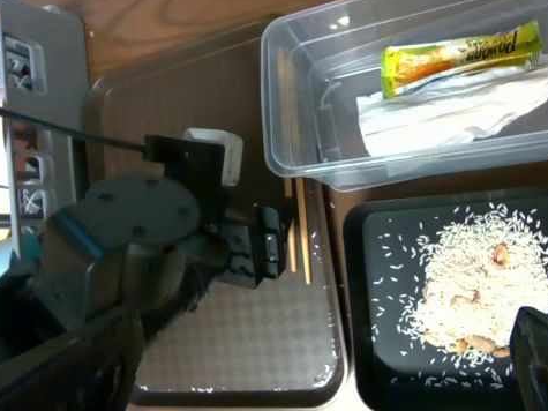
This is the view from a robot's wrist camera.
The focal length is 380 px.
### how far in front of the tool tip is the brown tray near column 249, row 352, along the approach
23 cm.

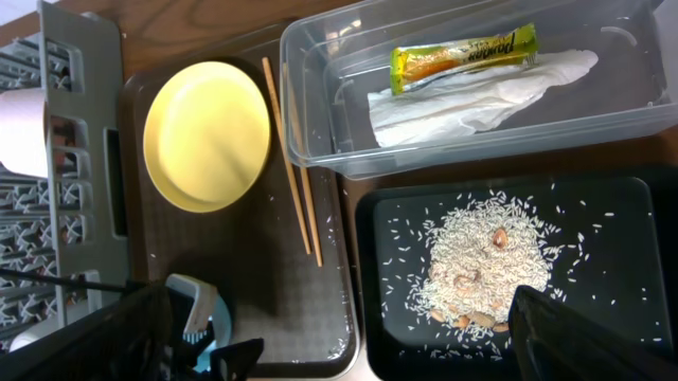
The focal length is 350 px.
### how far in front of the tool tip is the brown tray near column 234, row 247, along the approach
28 cm.

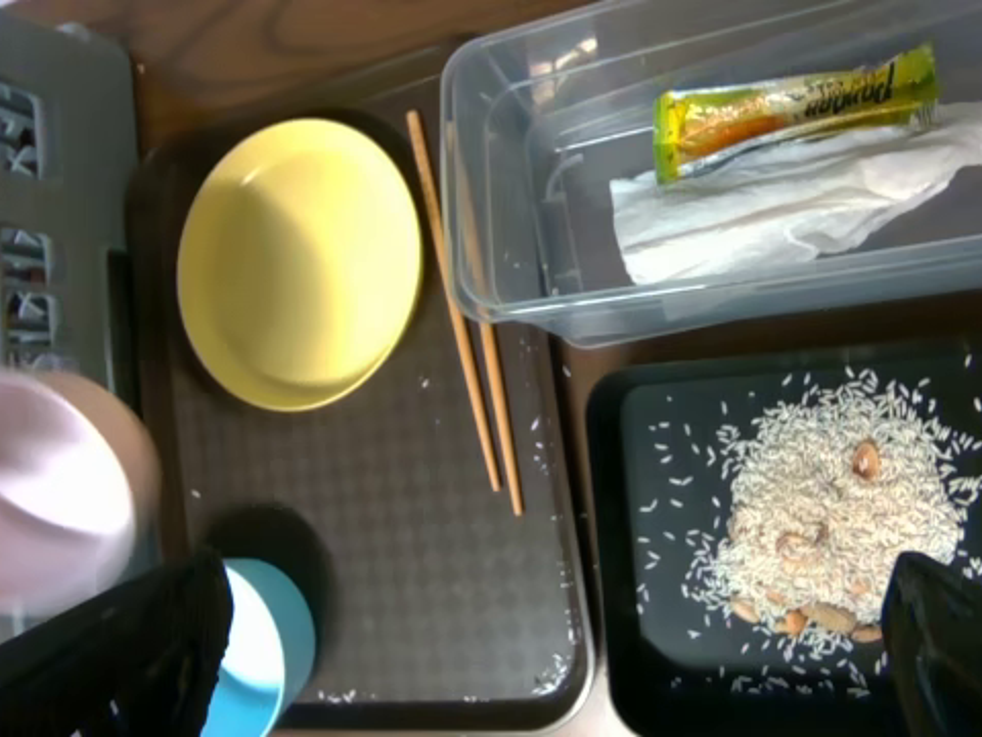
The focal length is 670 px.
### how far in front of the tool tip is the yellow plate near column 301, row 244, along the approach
36 cm.

